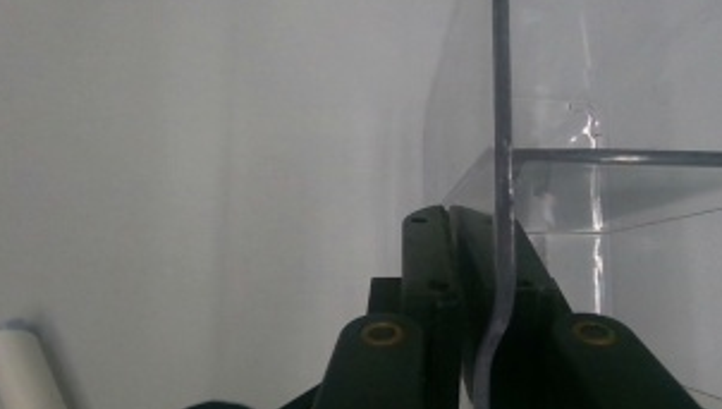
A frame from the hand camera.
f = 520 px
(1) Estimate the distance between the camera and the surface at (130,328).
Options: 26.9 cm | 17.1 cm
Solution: 17.1 cm
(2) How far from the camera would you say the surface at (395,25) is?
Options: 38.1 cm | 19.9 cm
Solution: 19.9 cm
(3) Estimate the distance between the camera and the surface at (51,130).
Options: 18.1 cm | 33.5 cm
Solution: 18.1 cm
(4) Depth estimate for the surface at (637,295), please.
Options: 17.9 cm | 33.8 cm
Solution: 17.9 cm
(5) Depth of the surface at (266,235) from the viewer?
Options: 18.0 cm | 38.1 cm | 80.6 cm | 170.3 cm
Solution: 18.0 cm
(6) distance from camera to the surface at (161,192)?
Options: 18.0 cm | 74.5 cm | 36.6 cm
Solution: 18.0 cm
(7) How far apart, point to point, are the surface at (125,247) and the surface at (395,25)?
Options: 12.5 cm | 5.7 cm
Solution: 12.5 cm
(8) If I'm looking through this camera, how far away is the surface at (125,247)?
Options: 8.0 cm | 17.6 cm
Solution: 17.6 cm
